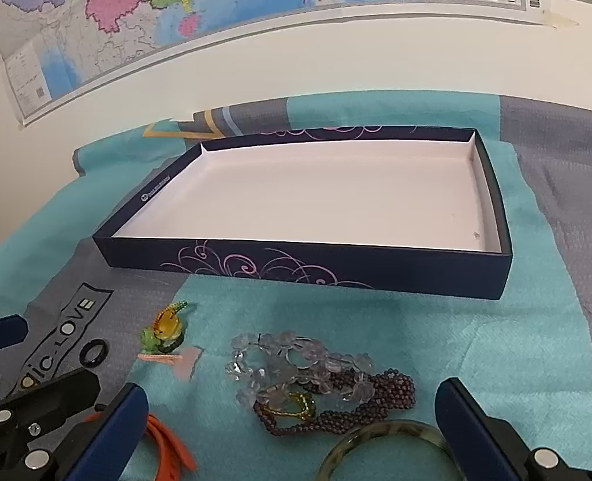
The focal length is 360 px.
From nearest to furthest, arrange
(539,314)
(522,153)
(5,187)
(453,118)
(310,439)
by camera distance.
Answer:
(310,439), (539,314), (522,153), (453,118), (5,187)

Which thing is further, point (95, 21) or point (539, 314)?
point (95, 21)

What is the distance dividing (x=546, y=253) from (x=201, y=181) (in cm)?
32.7

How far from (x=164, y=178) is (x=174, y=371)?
0.749 feet

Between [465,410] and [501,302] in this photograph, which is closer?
[465,410]

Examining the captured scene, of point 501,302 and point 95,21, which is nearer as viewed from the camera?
point 501,302

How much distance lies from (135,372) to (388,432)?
14.2 centimetres

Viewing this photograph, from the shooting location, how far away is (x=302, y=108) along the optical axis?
1.367 feet

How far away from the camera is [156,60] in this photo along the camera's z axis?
0.45 m

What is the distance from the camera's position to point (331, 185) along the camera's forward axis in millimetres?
301

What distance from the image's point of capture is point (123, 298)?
23.6cm

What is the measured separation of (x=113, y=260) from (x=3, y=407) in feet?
0.61

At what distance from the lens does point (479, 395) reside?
130 mm

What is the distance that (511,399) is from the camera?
0.12 metres

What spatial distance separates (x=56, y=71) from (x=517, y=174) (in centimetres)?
72.2

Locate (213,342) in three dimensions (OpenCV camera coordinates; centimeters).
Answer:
(-4.6, 5.7, 18.8)

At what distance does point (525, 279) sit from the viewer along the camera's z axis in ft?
0.58

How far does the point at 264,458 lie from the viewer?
12.8 cm

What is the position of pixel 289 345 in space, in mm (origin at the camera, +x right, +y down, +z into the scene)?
(-3, 53, 175)

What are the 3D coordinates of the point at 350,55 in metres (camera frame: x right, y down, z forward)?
(0.065, -0.222, 0.377)

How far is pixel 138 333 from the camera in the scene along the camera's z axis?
204mm

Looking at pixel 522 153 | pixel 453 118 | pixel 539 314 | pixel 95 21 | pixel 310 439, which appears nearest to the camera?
pixel 310 439

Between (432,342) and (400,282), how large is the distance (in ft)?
0.13
